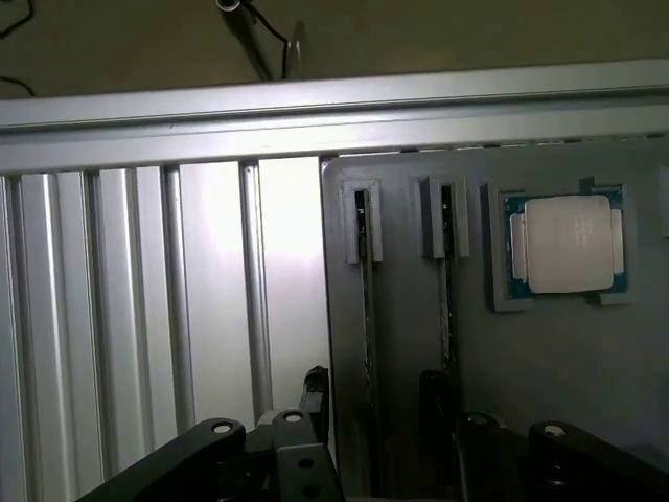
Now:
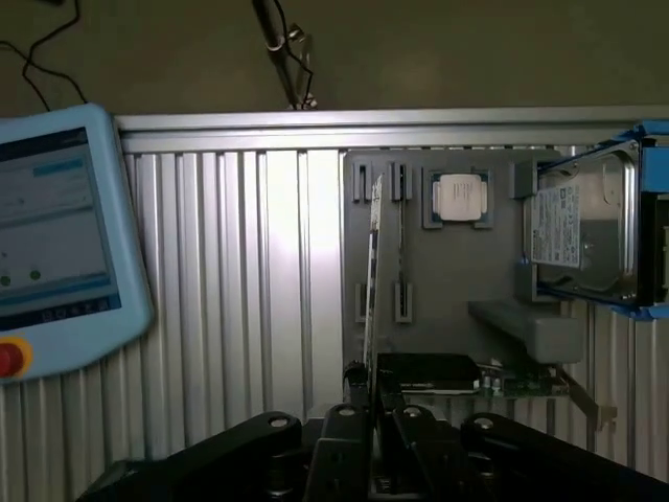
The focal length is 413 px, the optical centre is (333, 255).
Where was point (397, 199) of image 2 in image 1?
[438, 256]
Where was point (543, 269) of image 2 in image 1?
out of view
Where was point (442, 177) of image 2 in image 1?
[530, 204]
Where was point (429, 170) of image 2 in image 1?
[500, 192]
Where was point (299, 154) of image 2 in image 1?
[245, 168]
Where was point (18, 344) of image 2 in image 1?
out of view
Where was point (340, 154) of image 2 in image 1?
[321, 165]
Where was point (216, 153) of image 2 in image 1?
[89, 173]
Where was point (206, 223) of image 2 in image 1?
[72, 307]
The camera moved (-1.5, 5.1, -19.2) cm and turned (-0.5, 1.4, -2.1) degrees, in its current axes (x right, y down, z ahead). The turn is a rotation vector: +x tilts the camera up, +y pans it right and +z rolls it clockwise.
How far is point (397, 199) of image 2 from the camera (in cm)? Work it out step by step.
In image 1: (438, 256)
Lens distortion: small
Without the rotation = (438, 256) rotated by (0.5, -1.4, 2.1) degrees = (427, 256)
Parallax in y = 256 − 199 = 57 px
Pixels from centre = 256 − 255 = 1 px
Depth = (focal length × move down − pixels from centre × move ahead) ÷ parallax = (413 × 5.1 − 1 × (-19.2)) ÷ 57 = (2106.3 − (-19.2)) ÷ 57 = 2125.5 ÷ 57 = 37.3 cm
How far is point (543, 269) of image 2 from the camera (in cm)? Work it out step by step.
In image 1: out of view, so can't triangulate
Estimated depth ≈ 34.4 cm
